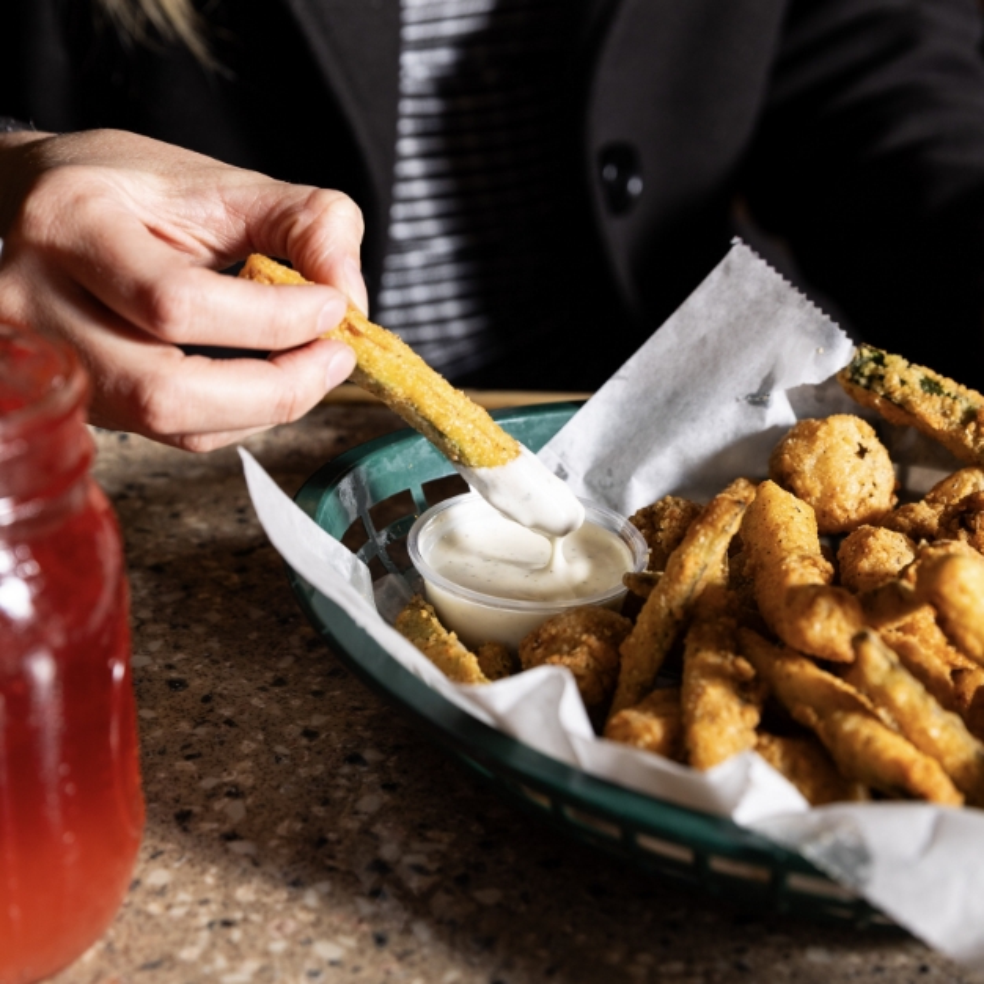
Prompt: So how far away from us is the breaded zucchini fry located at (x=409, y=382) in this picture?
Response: 49.7 cm

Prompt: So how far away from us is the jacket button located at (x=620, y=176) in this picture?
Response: 79.9 cm

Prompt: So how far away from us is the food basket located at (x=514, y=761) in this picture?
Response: 40.0 cm

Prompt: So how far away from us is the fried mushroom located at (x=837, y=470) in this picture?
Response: 55.6 cm

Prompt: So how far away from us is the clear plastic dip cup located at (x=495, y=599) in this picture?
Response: 51.6 cm

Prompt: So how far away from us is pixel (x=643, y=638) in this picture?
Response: 45.8 cm

